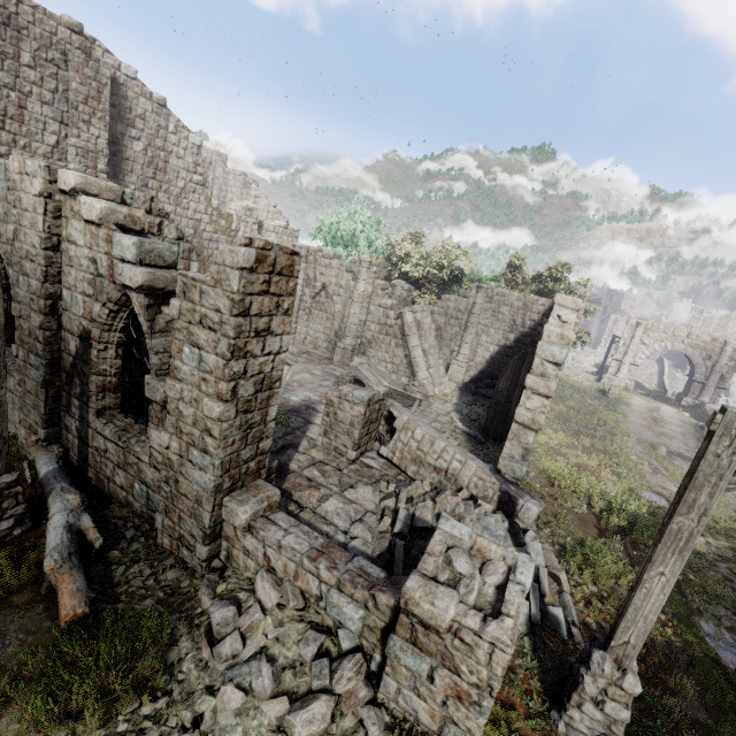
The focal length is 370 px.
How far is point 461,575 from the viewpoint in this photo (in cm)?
494

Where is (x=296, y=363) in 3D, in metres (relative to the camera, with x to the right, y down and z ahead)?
(-3.68, -0.21, 18.84)

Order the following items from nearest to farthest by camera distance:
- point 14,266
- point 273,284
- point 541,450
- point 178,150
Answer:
point 273,284 → point 14,266 → point 541,450 → point 178,150

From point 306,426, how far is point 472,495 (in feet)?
18.9

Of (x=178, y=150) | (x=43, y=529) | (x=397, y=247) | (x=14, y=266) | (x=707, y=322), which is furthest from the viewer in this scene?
(x=707, y=322)

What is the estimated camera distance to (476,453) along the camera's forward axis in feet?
43.1

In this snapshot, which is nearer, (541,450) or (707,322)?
(541,450)

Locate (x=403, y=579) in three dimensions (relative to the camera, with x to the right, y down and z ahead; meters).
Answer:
(0.54, 3.27, 5.70)

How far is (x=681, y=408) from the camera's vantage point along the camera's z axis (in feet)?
85.5

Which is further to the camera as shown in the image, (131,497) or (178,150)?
(178,150)

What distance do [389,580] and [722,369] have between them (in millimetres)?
34810

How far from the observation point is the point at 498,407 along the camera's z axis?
14578 millimetres

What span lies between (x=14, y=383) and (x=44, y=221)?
4.87 m

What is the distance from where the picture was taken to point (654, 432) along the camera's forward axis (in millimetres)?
19859

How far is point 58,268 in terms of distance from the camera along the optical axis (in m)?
7.72

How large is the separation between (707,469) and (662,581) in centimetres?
149

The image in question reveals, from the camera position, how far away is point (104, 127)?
15680mm

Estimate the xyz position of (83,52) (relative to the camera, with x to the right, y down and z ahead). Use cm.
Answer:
(-1136, -1260, 1469)

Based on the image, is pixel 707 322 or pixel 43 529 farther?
pixel 707 322

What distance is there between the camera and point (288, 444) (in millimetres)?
10953

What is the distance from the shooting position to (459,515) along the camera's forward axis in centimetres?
817

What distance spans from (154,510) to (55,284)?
5.17 metres

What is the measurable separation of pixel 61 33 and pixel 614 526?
25330mm
